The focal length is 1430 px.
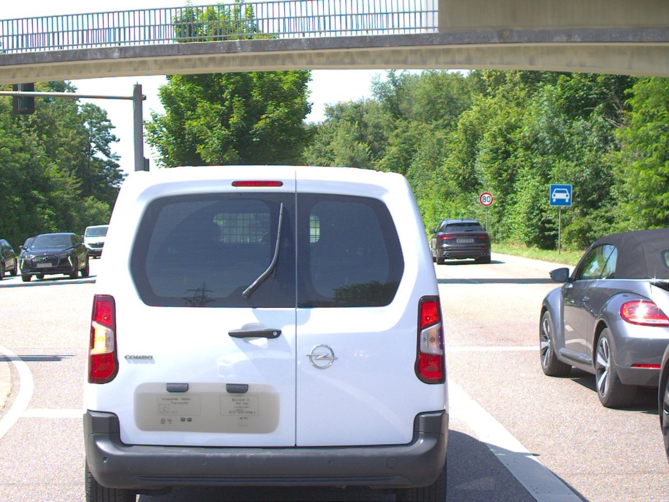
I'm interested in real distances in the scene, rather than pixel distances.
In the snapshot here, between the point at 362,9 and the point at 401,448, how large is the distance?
30.7 m

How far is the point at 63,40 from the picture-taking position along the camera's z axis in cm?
3903

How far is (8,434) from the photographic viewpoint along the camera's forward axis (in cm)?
1039

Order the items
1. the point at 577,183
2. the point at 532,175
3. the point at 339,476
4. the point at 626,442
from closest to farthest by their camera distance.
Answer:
1. the point at 339,476
2. the point at 626,442
3. the point at 577,183
4. the point at 532,175

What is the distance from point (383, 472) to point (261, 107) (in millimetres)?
42234

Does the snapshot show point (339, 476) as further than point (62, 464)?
No

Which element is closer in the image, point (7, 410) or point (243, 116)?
point (7, 410)

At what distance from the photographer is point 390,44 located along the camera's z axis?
36369mm

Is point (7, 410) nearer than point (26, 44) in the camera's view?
Yes

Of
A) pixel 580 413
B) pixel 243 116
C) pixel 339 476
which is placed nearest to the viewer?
pixel 339 476

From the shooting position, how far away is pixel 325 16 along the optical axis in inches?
1452

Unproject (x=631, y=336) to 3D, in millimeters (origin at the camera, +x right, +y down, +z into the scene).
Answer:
(2369, 674, 11482)

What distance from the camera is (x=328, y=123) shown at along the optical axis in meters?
49.8

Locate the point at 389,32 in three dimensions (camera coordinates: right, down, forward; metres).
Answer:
(1.52, -5.94, 39.29)

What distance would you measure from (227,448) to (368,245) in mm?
1180

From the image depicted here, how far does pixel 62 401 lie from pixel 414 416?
20.7 ft

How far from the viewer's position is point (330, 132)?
164 feet

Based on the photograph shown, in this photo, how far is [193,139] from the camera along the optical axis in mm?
48577

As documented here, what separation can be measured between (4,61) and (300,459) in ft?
113

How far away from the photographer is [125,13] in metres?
38.4

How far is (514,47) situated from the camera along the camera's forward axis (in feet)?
119

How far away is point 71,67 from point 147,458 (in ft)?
113

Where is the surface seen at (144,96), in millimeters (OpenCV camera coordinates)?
(-5574, -4504, 41831)
